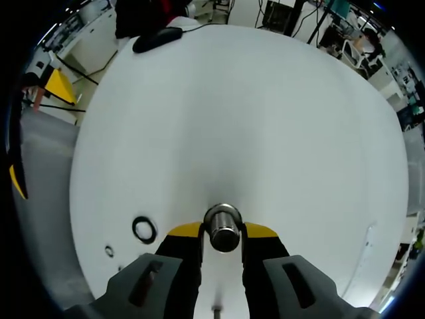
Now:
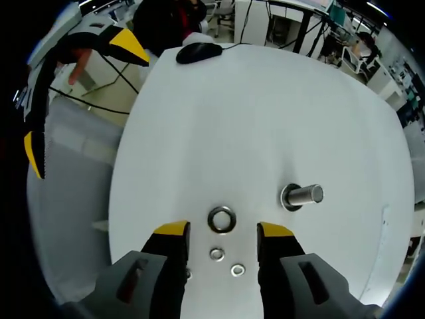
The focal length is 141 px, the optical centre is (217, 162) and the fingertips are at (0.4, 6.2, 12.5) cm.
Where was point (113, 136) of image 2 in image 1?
[71, 136]
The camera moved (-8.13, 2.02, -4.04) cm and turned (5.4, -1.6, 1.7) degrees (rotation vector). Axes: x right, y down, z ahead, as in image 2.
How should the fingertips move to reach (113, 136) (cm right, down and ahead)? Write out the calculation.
In image 1: (71, 136)
Lens distortion: too large to triangulate
Estimated depth ~ 20.5 cm
Right of the camera ~ -19.1 cm
Down from the camera ~ -4.8 cm
From the fingertips = (right, down, depth) - fingertips = (-19.1, -4.8, 20.5) - (0.4, 6.2, 12.5) = (-19.5, -11.0, 8.0) cm
Between the fingers? no
